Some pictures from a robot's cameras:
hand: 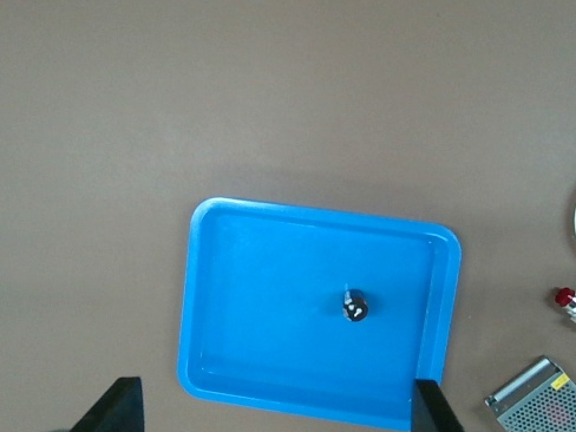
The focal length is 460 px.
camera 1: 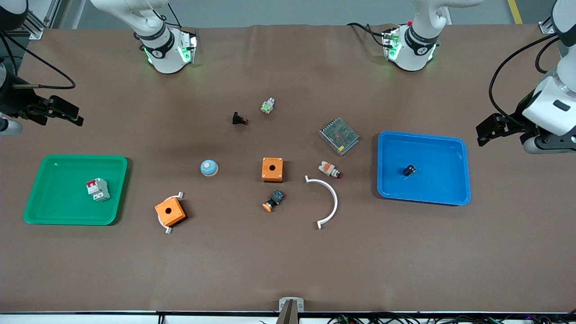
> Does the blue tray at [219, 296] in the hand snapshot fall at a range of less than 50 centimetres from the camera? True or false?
false
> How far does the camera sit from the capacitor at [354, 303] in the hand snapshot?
I'd estimate 53.9 centimetres.
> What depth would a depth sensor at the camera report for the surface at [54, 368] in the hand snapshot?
The depth is 64.2 centimetres.
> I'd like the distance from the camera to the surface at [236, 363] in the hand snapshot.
It's 61.0 centimetres away.
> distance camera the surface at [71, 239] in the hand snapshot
Around 62.9 centimetres.
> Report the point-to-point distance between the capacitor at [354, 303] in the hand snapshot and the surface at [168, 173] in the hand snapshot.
roughly 29.4 centimetres
